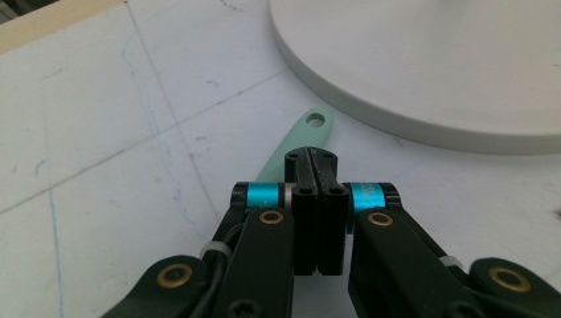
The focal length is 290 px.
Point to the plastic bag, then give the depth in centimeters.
not found
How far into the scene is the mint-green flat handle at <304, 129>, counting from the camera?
11.6 cm
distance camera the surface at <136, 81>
15.8 cm
